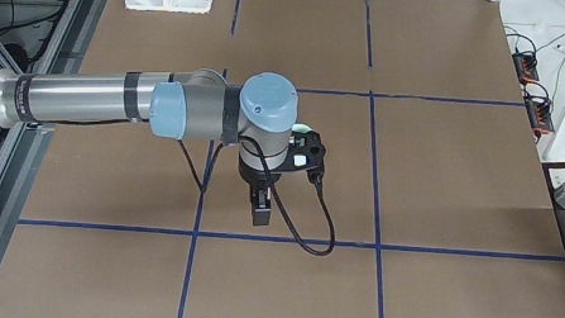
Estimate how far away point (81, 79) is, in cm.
73.1
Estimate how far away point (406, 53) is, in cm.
132.2
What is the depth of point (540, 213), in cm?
105.3
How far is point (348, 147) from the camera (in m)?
1.15
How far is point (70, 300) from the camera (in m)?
0.94
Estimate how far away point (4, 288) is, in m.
0.96
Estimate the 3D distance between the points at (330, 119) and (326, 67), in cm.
16.9
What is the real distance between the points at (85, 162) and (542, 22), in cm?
143.3
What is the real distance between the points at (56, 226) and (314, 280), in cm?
57.8
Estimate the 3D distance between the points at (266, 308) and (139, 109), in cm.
49.0
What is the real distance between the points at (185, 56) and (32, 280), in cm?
65.4
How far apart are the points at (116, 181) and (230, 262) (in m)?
0.34
